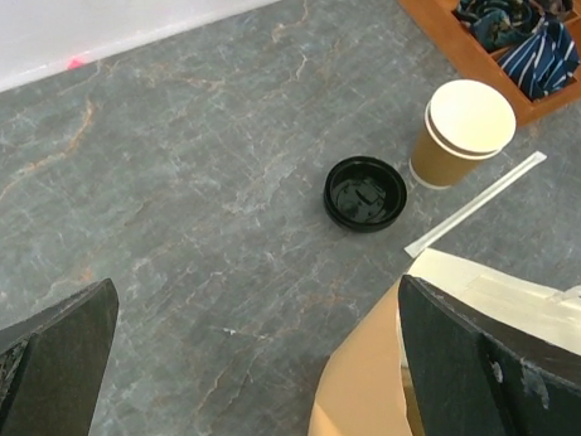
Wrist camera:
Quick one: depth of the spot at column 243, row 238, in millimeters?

I'd say 538 millimeters.

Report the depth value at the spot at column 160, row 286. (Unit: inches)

Maybe 19.8 inches.

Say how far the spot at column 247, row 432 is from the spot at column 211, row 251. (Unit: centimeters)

It's about 18.6 centimeters.

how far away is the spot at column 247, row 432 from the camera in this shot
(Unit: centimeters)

About 45.5 centimeters.

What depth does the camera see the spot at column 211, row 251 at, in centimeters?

It's about 52.7 centimeters away.

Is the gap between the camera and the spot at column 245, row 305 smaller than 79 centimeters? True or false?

true

